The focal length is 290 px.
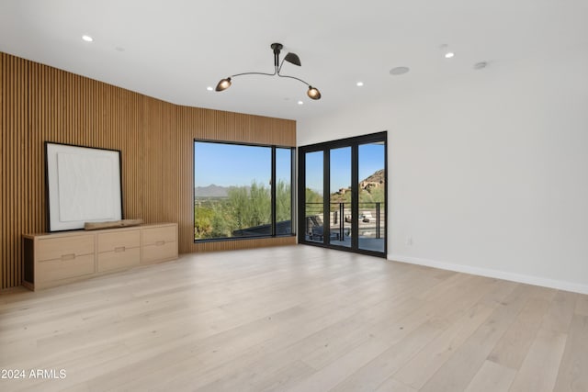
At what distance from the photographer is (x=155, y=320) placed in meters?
2.60

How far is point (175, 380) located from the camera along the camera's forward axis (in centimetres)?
177

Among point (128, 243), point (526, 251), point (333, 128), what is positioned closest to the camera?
point (526, 251)

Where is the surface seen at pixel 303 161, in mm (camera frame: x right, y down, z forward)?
(219, -794, 6598)

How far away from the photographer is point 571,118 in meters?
3.40

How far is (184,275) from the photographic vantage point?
404 cm

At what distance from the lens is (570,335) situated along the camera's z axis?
7.69 ft

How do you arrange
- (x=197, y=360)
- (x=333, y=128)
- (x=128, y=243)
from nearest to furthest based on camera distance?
(x=197, y=360), (x=128, y=243), (x=333, y=128)

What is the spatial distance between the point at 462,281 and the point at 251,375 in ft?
10.3

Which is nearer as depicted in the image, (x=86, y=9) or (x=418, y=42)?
(x=86, y=9)

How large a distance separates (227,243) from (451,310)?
4301mm

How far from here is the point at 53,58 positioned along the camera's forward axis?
3656 millimetres

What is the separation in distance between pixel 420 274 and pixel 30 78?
583 cm

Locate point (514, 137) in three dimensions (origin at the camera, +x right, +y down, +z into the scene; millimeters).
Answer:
(2866, -763, 3764)

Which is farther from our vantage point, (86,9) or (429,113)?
(429,113)

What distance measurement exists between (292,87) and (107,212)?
3.48 metres

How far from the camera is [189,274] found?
409 centimetres

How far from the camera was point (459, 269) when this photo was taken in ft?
13.8

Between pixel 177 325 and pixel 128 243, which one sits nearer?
pixel 177 325

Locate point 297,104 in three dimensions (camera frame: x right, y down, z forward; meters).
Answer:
(0.06, -1.72, 5.44)

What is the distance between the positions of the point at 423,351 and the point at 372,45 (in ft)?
10.1

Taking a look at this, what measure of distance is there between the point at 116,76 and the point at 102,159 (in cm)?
124

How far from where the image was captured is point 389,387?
171 cm
